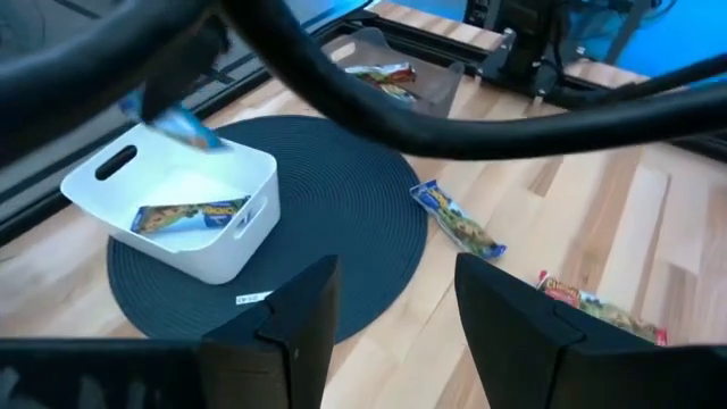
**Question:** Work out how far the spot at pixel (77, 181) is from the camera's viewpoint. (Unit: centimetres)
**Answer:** I'd estimate 38.7cm.

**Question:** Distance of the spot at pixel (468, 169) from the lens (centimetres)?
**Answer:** The depth is 51.5cm.

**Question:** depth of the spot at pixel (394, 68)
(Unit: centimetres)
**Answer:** Around 59.1cm.

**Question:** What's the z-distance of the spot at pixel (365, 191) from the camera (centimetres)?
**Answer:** Somewhere near 48.5cm.

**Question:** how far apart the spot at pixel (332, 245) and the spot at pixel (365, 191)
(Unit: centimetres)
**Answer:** Approximately 9.4cm.

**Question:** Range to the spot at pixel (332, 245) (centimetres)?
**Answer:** It's roughly 42.9cm from the lens.

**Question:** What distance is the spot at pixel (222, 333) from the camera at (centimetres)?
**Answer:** Somewhere near 6.2cm.

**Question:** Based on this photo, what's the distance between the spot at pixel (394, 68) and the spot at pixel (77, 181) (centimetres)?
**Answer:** Roughly 45.2cm.

